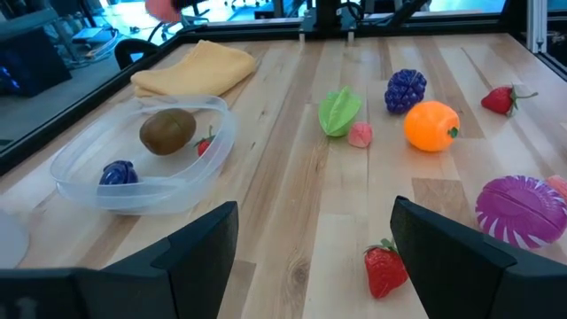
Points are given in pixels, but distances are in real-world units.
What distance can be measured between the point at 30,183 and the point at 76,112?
159 millimetres

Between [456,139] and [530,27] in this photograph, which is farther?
[530,27]

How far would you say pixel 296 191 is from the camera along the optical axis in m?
0.292

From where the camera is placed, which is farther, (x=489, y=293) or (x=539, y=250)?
(x=539, y=250)

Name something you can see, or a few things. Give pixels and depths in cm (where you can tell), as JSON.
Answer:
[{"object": "brown toy", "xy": [166, 130], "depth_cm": 32.1}, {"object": "tub", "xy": [89, 181]}]

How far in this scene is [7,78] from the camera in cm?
272.6

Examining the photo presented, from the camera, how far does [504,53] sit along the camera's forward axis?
0.500 m

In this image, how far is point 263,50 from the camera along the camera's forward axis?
62.5 cm

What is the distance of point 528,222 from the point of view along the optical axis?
0.198m

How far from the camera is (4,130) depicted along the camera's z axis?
2273 mm

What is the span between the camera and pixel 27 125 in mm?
2299

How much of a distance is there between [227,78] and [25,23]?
352.3 cm

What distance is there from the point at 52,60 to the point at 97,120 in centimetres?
335.3

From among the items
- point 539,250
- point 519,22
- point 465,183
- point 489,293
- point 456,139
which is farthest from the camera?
point 519,22

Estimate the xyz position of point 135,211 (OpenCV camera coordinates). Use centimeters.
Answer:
(-14.4, 4.6, 27.2)

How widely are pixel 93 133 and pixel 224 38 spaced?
404 mm

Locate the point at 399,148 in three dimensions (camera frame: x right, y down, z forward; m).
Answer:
(0.129, -0.016, 0.328)

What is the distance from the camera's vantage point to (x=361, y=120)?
1.241ft
